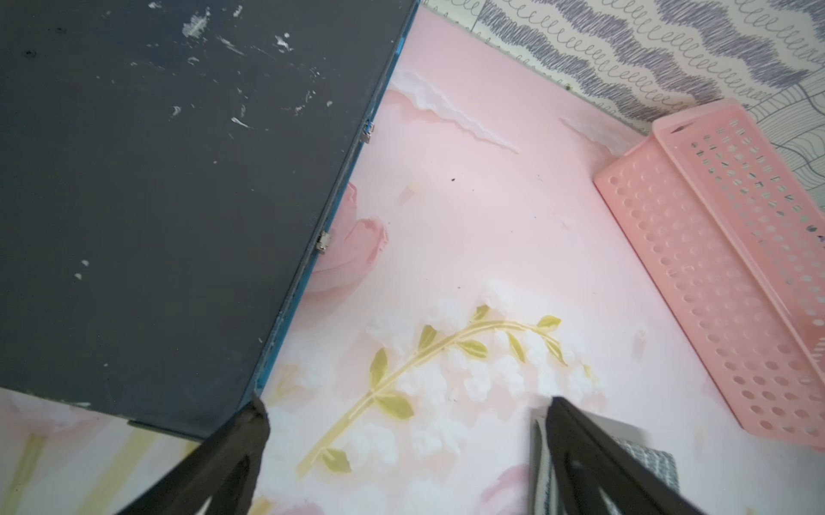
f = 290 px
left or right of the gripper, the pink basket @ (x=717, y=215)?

right

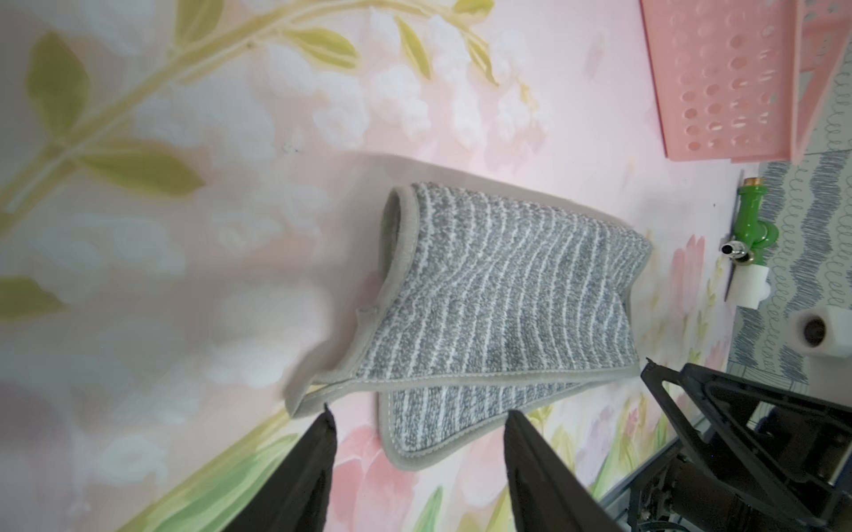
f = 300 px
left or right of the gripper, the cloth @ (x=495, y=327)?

right

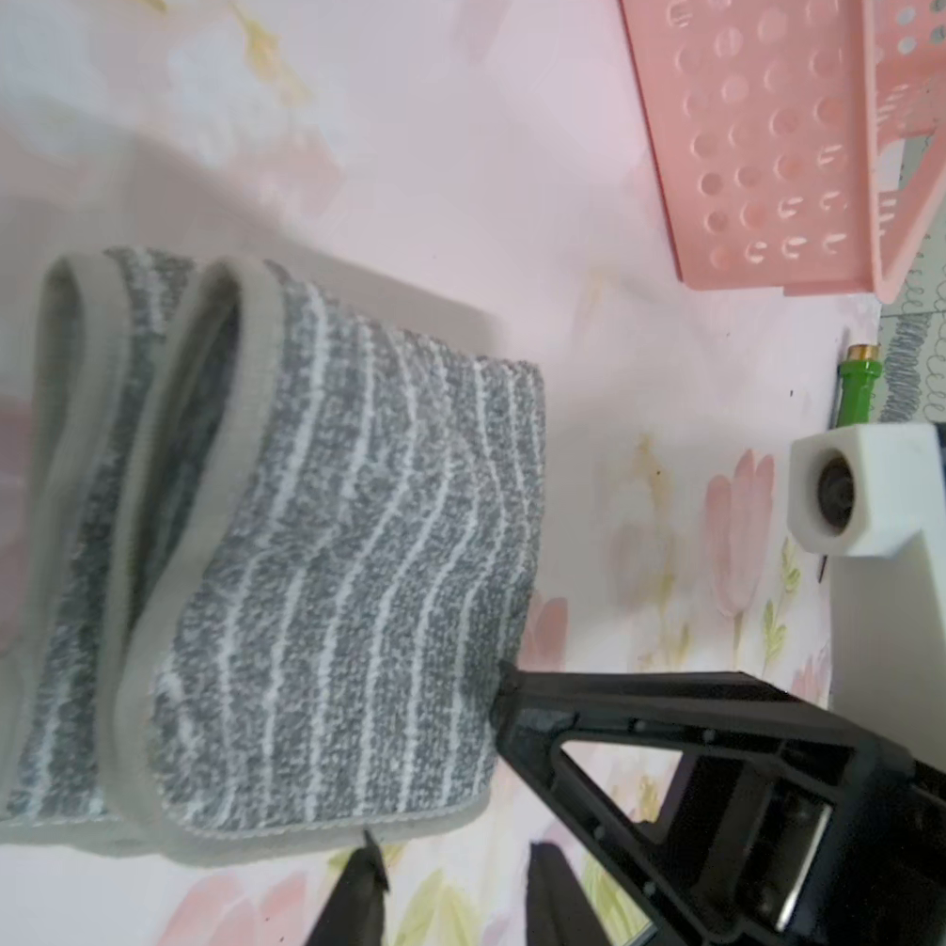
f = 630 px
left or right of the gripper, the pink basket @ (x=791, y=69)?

right

